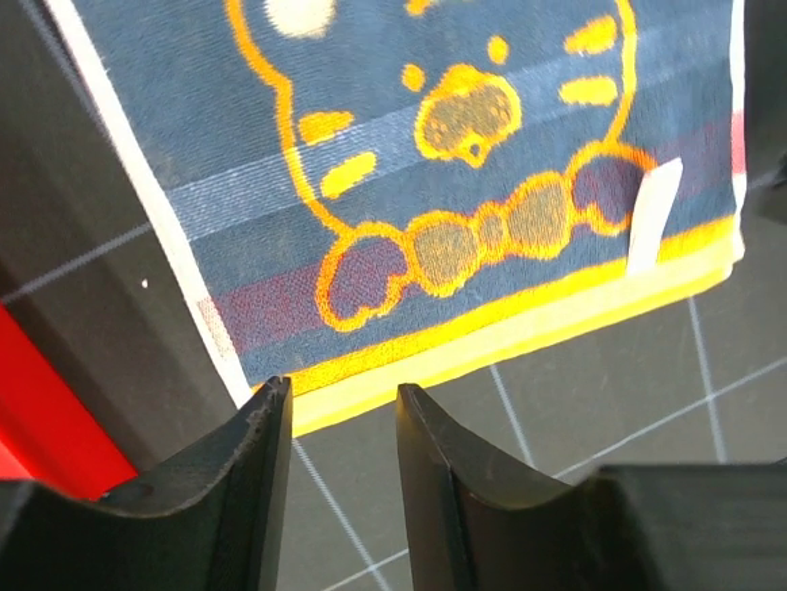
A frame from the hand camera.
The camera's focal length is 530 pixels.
Input: The distance from the gripper fingertips to the towel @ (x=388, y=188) is what in cm? Digits only.
Output: 10.5
Input: How much space is there between your fingertips and the small label in cm? Digits only.
Output: 18.3
